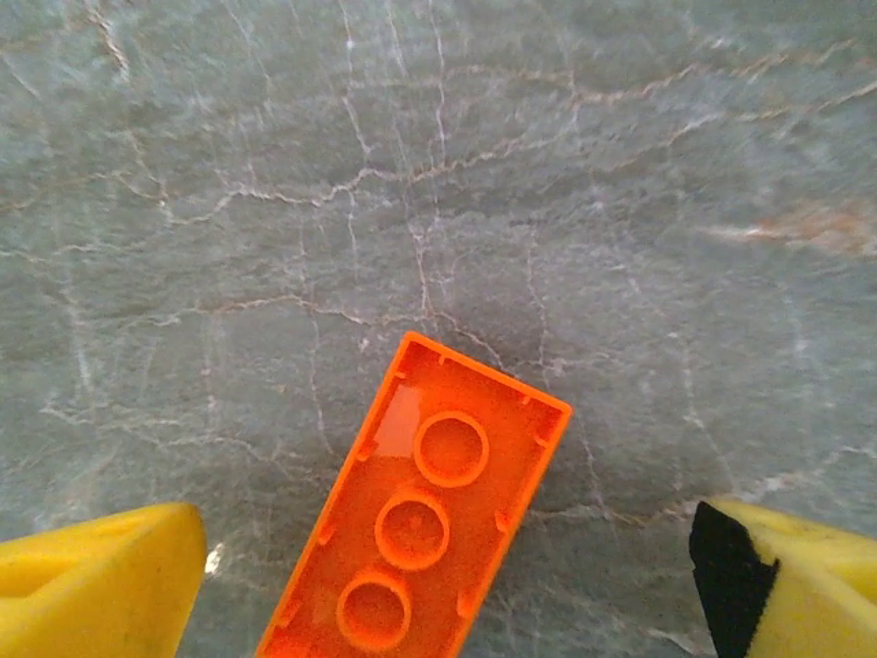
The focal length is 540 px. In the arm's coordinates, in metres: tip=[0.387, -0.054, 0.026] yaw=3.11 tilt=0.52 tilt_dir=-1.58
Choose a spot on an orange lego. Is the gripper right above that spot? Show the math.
Orange lego: at (448, 458)
Going straight down, the gripper lands at: (439, 526)
Offset right in the picture ≈ 0.003 m
Offset up in the picture ≈ 0.011 m
Picture right, in the arm's axes = (cos(yaw), sin(yaw)) = (cos(3.11), sin(3.11)) = (-1.000, 0.032)
Picture up, in the arm's axes = (-sin(yaw), cos(yaw)) = (-0.032, -1.000)
Move = offset right × picture right + offset up × picture up = 0.003 × (-1.000, 0.032) + 0.011 × (-0.032, -1.000) = (-0.003, -0.011) m
New position = tip + move = (0.387, -0.054) + (-0.003, -0.011) = (0.384, -0.065) m
Distance to move = √((-0.003)² + (-0.011)²) = 0.011 m
Lined up (within 0.02 m)? 0.011 < 0.02, so yes
